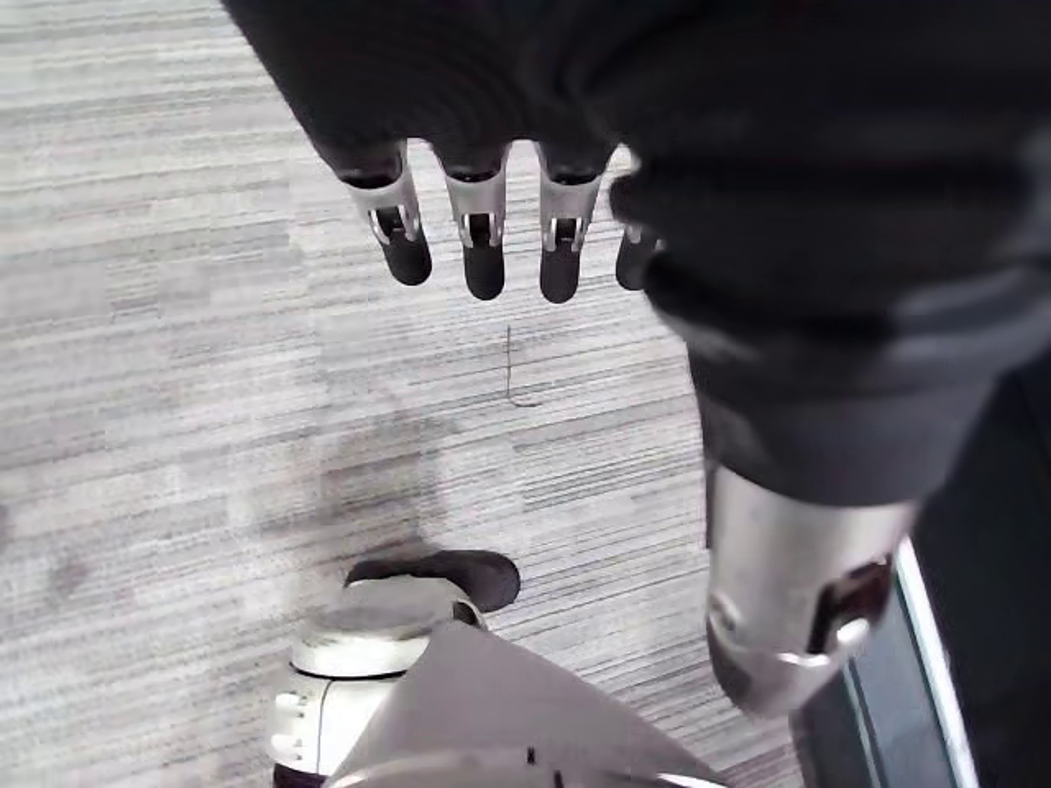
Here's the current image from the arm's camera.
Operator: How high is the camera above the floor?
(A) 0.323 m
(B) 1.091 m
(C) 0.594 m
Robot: (C)
